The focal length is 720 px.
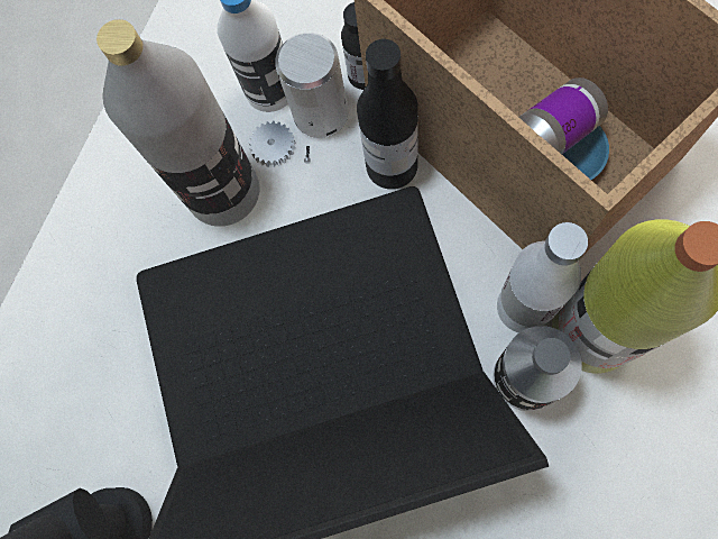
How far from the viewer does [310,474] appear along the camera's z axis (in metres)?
0.64

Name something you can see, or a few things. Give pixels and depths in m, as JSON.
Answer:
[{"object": "gear", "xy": [269, 137], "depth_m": 0.842}, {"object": "bottle", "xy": [252, 51], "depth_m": 0.741}]

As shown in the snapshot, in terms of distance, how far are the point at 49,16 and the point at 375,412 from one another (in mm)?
1638

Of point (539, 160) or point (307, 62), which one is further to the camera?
point (307, 62)

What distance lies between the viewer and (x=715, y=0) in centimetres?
85.9

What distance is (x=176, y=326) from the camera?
31.09 inches

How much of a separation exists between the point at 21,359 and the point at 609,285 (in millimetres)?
630

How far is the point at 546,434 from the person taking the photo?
0.74 metres

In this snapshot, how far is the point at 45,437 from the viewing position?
0.78m

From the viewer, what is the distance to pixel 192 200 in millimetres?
753

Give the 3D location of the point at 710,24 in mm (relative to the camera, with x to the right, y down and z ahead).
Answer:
(300, -209, 615)

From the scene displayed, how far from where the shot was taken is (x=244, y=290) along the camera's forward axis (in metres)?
0.80

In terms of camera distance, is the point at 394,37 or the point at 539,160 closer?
the point at 539,160

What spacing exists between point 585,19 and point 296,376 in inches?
18.79

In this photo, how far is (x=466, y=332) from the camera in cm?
76.3

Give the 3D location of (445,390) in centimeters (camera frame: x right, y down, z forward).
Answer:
(8.8, 12.3, 73.2)

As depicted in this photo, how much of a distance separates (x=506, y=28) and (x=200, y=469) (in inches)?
24.12

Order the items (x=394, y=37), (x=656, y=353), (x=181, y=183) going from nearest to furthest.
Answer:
(x=394, y=37) → (x=181, y=183) → (x=656, y=353)
